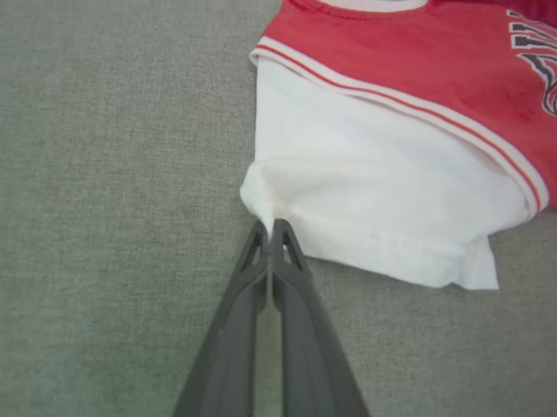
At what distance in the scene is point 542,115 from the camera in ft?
0.514

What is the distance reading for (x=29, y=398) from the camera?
0.079 m

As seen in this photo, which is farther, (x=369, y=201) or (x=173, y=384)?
(x=369, y=201)

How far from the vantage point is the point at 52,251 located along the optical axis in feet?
0.307

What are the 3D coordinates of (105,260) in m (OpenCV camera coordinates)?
(-0.062, 0.019, 0.097)

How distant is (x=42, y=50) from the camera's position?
12.4 cm

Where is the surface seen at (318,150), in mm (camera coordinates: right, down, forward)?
(18, -26, 127)

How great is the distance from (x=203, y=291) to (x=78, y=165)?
7.0 cm

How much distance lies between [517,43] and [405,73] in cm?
8.8

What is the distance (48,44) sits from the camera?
12.6cm

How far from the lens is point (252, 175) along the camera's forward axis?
0.114 meters

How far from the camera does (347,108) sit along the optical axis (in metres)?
0.135

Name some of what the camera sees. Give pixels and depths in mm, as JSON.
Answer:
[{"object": "white sleeve", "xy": [359, 197], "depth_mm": 121}]

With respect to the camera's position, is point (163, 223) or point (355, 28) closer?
point (163, 223)

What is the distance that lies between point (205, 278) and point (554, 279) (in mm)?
170

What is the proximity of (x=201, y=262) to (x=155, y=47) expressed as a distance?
0.364 feet

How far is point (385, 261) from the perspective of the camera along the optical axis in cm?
11.7

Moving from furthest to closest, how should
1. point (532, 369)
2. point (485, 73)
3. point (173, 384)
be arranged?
point (485, 73) → point (532, 369) → point (173, 384)
